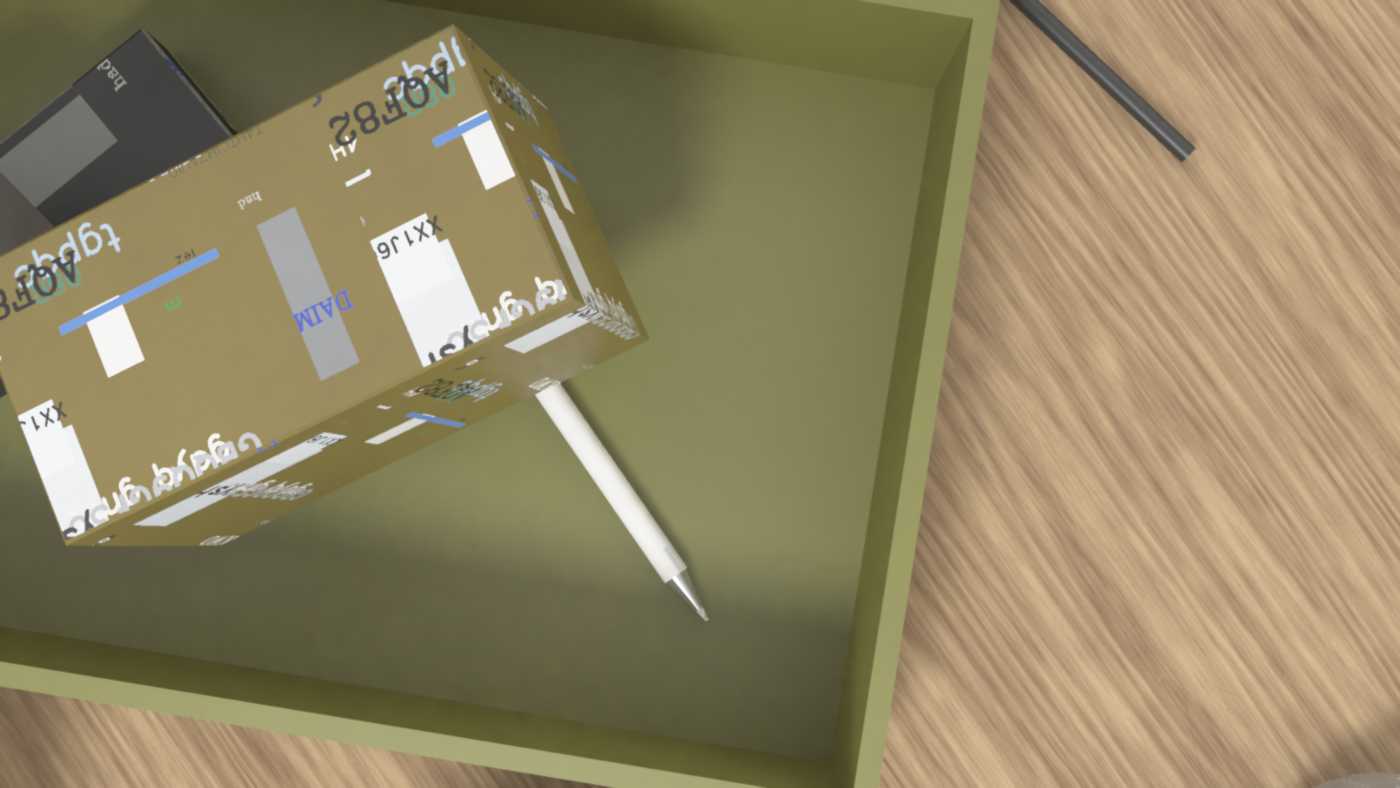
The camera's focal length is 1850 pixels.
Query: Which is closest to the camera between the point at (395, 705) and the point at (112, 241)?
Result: The point at (112, 241).
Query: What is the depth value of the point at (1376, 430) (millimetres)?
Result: 515 mm.
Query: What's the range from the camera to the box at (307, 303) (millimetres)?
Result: 396 mm.
